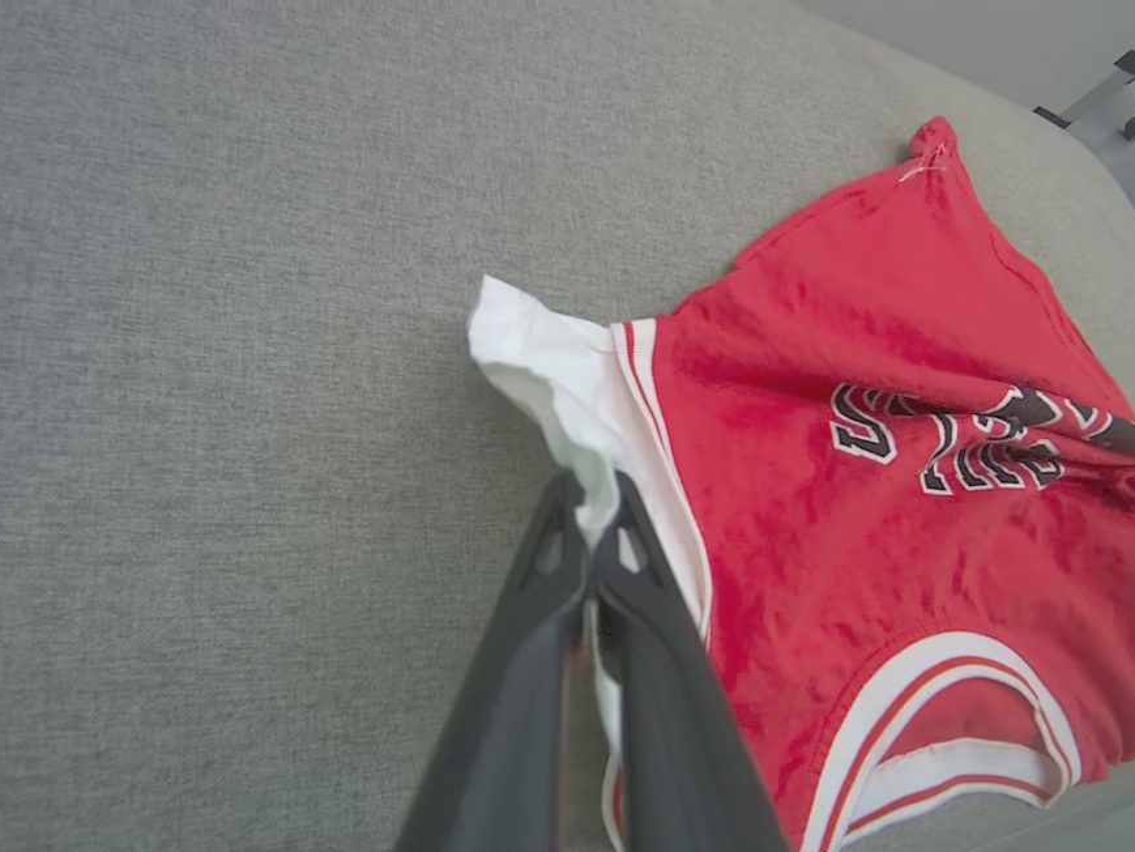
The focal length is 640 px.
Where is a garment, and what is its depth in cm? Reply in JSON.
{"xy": [943, 533], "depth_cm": 24.7}
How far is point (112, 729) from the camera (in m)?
0.141
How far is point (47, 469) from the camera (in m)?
0.148
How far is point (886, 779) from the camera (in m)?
0.219
